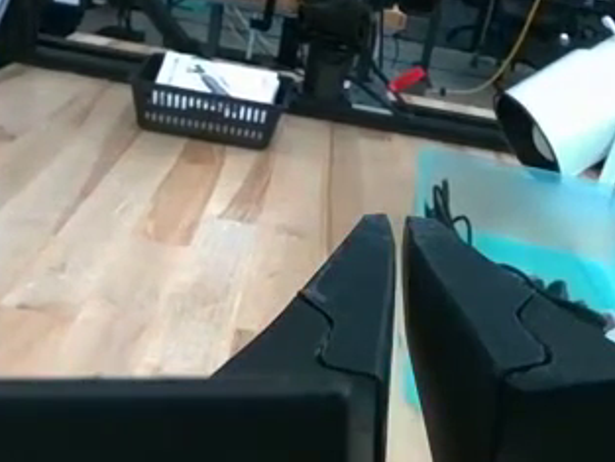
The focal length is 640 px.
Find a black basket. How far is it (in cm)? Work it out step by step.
Pixel: (215, 116)
Endpoints: (132, 89), (279, 115)
Size in the image = sqrt((279 - 132)^2 + (115 - 89)^2) = 149 px
Real size: about 14.0 cm
Distance = focal length * real size / size in the image = 640 * 14.0 / 149 = 60.1 cm
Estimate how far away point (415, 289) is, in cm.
9.5
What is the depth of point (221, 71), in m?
0.662
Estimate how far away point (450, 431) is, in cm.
8.0
